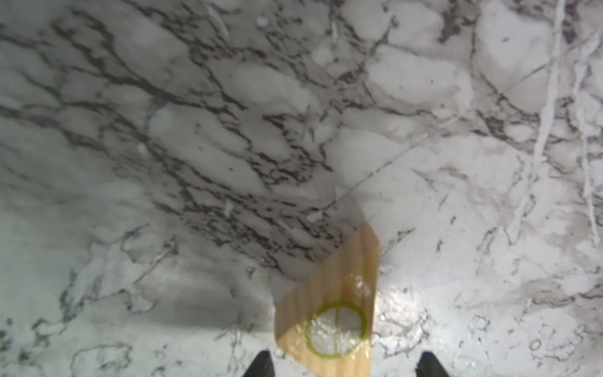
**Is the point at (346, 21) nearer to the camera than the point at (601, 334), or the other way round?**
point at (346, 21)

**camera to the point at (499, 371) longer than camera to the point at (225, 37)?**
yes

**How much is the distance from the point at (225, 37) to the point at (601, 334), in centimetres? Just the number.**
18.5

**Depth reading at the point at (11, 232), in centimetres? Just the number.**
9.2

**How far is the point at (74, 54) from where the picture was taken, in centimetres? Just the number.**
8.1

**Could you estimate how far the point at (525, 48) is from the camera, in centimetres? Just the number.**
9.0

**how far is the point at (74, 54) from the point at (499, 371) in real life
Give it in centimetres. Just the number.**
17.3

